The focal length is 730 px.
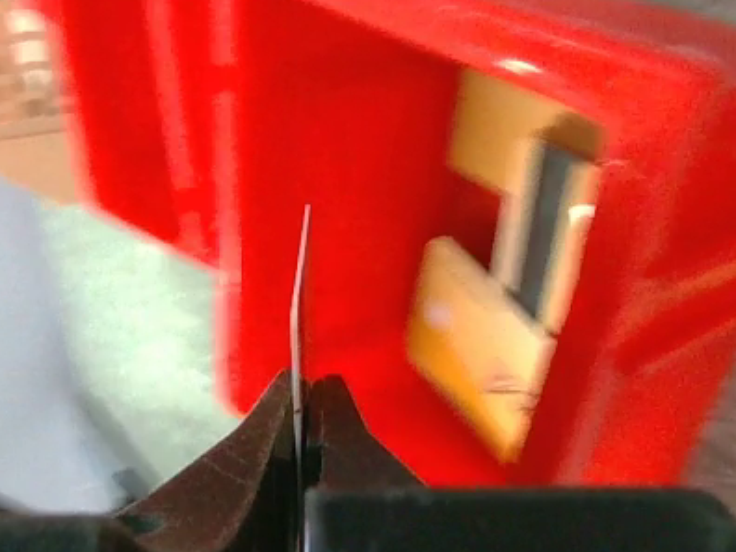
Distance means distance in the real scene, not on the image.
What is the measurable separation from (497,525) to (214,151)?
0.19 meters

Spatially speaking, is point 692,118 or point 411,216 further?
point 411,216

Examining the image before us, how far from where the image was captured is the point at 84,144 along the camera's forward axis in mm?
297

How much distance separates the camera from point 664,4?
16.6cm

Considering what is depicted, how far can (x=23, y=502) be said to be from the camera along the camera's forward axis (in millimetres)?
903

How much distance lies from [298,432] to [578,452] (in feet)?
0.14

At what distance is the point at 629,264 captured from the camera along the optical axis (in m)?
0.10

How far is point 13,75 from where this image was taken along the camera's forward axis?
0.45 metres

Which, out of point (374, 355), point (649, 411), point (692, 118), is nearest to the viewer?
point (692, 118)

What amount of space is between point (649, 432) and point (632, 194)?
0.253 ft

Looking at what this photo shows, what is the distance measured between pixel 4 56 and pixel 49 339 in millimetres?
512

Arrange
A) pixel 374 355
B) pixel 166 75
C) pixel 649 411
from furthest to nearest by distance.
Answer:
pixel 374 355 → pixel 166 75 → pixel 649 411

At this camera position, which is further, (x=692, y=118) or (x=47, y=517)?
(x=692, y=118)

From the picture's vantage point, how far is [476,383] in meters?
0.23

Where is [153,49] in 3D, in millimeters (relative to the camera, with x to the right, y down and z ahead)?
(-89, -94, 302)

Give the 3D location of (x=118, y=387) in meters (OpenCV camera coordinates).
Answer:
(-0.236, 0.105, 0.678)

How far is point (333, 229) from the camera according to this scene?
213mm

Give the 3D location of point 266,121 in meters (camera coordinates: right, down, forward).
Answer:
(-0.025, -0.038, 0.183)

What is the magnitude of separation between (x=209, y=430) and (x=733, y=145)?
1.430 ft

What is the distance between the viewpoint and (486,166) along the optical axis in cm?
21.2

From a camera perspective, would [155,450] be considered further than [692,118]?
Yes

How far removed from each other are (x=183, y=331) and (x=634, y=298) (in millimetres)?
420

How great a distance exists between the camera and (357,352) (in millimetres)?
248
